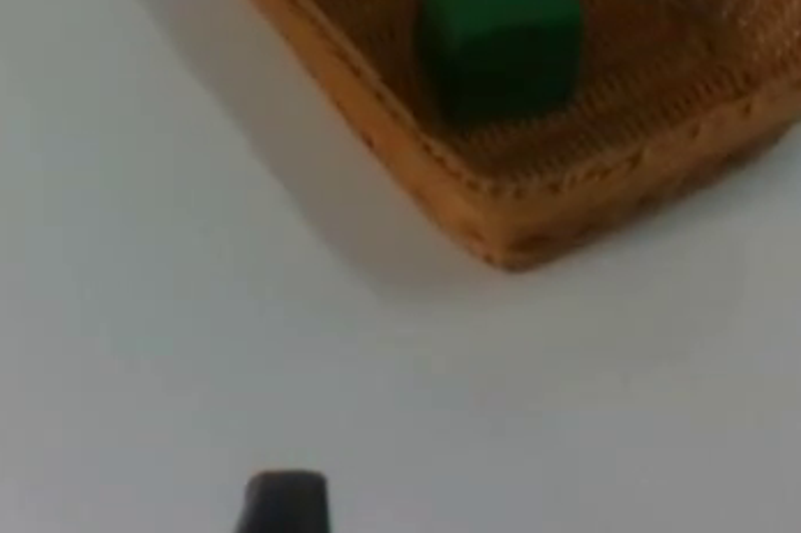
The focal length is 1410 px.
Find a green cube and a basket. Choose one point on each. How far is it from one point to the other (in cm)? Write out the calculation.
Green cube: at (502, 26), depth ≈ 51.2 cm
Basket: at (732, 24), depth ≈ 56.4 cm
Difference in the image plane ≈ 10.0 cm
Depth difference = 56.4 − 51.2 = 5.2 cm
Total distance = √(difference in the image plane² + depth difference²) = √(10.0² + 5.2²) = 11.3 cm
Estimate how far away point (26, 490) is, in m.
0.458
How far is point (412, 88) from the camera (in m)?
0.564
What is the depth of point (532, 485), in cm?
45.3
